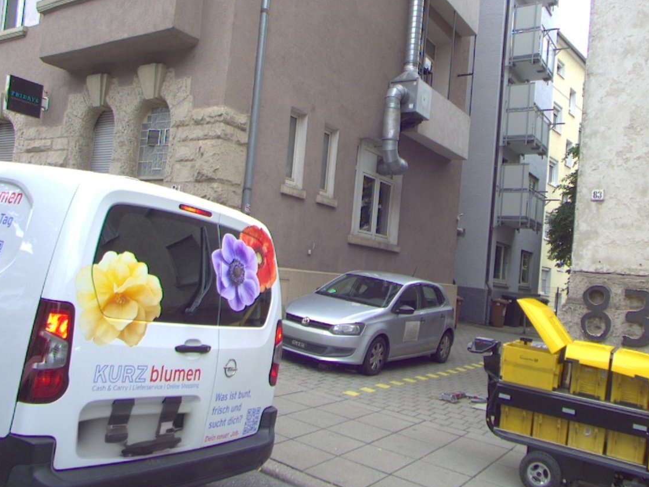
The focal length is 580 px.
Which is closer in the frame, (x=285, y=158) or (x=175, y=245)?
(x=175, y=245)

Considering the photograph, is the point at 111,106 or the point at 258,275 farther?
the point at 111,106

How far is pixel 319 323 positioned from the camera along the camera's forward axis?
8.15m

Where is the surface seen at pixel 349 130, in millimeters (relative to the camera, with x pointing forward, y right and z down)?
(11331, 499, -2115)

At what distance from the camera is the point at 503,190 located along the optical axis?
65.6 feet

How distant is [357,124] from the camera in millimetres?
11552

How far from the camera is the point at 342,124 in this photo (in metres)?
11.1

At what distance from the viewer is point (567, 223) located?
21998 millimetres

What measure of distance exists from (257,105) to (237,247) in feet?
19.6

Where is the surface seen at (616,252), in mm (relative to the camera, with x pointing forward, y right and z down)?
(5417, 2814, 86)

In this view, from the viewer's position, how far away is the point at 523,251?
2303 centimetres

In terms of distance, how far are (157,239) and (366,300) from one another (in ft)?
20.9

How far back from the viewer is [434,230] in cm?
1472

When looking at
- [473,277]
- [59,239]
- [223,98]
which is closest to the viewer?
[59,239]

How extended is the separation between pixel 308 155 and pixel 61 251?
7931 mm

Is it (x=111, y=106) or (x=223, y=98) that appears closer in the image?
(x=223, y=98)

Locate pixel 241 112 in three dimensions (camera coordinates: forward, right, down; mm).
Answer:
(8868, -1240, -1903)

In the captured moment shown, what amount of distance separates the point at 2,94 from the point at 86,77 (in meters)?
2.76

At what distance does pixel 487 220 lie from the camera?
19.4 meters

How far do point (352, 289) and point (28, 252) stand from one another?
7.98m

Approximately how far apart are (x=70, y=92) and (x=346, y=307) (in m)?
6.66

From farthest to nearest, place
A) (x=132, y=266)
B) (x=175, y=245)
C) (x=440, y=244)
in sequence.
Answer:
(x=440, y=244) → (x=175, y=245) → (x=132, y=266)

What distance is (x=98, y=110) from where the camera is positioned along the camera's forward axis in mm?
10723
